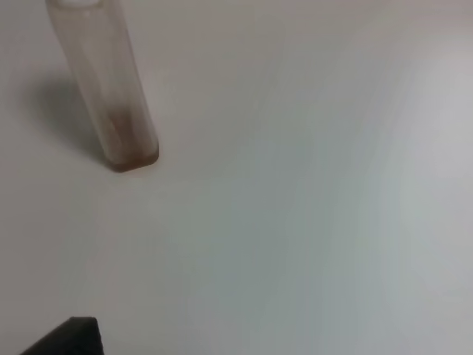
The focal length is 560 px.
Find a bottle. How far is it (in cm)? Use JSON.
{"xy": [91, 28], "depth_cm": 33.5}
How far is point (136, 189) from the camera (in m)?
0.426
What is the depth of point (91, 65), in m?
0.352
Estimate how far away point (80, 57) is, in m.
0.348
